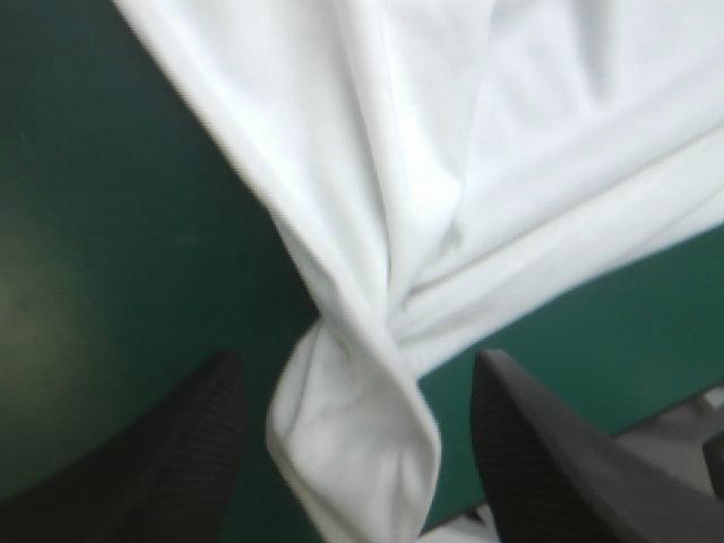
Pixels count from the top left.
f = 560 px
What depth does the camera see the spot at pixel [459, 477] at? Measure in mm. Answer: ~206 millimetres
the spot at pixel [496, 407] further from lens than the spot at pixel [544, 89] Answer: No
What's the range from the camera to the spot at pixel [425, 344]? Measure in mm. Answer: ~189 millimetres
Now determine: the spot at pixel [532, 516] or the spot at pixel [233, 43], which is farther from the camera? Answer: The spot at pixel [233, 43]
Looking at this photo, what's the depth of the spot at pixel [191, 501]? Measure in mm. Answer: ~88 millimetres
